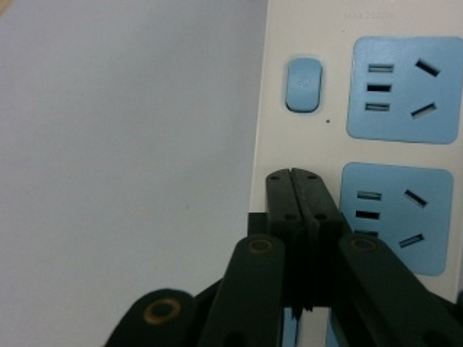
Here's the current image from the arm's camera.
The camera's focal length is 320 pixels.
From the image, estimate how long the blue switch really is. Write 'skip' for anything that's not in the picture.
1.8 cm
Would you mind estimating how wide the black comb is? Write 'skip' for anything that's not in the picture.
skip
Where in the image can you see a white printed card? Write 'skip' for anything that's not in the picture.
skip
